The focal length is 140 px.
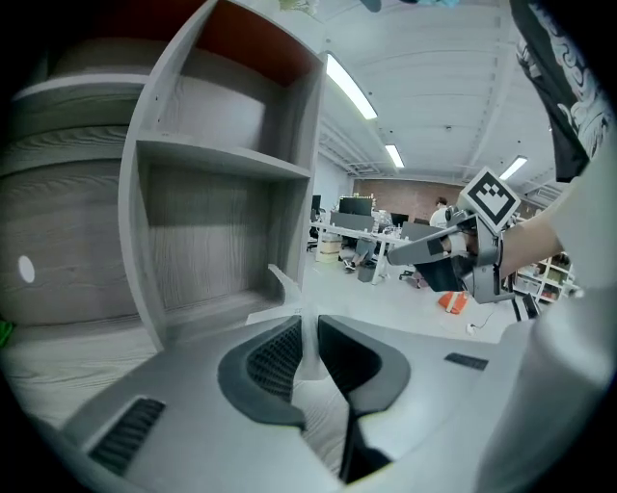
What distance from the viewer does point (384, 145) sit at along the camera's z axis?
2.524 metres

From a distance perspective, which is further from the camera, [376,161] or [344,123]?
[376,161]

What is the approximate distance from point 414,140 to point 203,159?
376.8cm

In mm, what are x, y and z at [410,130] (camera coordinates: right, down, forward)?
(1928, -2226, 1976)

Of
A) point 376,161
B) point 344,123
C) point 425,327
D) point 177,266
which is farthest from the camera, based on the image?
point 376,161

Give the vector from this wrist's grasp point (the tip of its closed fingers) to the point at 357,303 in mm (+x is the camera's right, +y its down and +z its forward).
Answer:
(569, 623, 1506)

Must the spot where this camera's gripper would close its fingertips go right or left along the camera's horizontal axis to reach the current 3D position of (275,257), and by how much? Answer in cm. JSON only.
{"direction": "left", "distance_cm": 8.7}

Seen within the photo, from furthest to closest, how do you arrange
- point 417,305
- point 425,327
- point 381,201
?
1. point 381,201
2. point 417,305
3. point 425,327

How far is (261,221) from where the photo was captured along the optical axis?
0.332 meters

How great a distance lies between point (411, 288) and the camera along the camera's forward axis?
206.7cm

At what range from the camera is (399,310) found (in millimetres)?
1516

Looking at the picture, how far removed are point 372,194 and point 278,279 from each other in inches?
200.05

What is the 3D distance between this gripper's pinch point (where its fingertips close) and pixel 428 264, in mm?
182

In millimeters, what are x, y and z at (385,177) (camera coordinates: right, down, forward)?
(2470, -2256, 4122)

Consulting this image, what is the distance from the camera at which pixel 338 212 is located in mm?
2492

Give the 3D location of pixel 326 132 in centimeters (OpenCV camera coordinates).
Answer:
(36.1, -235.6, 250.8)

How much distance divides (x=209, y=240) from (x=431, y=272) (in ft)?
1.287

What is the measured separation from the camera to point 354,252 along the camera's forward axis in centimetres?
367.4

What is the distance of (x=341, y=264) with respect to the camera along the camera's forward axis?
2.817 meters

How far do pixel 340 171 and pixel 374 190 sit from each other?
1301 millimetres

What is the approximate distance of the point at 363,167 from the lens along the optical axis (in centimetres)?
411.6

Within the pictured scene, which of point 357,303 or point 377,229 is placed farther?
point 377,229

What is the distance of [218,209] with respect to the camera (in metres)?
0.256

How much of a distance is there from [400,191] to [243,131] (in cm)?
504.3

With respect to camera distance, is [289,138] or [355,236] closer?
[289,138]

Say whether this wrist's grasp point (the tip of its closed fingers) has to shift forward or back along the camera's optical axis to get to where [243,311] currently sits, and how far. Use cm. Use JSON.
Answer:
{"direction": "forward", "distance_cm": 15.8}

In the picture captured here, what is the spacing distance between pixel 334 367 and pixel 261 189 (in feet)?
1.108
